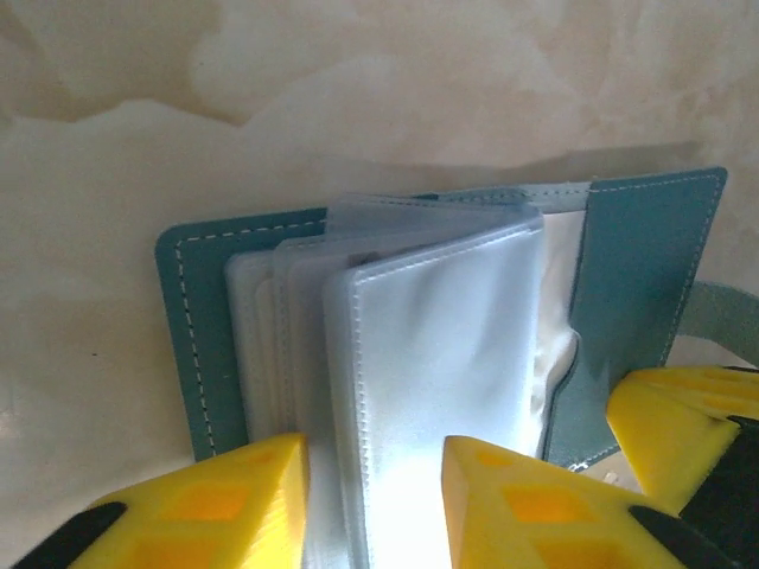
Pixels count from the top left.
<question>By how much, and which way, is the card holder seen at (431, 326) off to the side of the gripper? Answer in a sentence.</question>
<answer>With respect to the gripper tips, the lateral displacement of the card holder seen at (431, 326) is 11 mm to the right.</answer>
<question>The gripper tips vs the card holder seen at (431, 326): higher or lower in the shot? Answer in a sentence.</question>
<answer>In the shot, the gripper tips appear lower than the card holder seen at (431, 326).</answer>
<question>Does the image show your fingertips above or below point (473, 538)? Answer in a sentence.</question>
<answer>In the image, the fingertips are above point (473, 538).</answer>
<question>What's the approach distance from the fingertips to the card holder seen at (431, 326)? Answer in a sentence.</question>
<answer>Along where the gripper points, the separation between its tips and the card holder seen at (431, 326) is 10 mm.</answer>
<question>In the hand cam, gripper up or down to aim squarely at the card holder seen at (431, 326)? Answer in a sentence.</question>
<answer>Seen from the hand camera, aiming at the card holder seen at (431, 326) calls for a shift up.</answer>
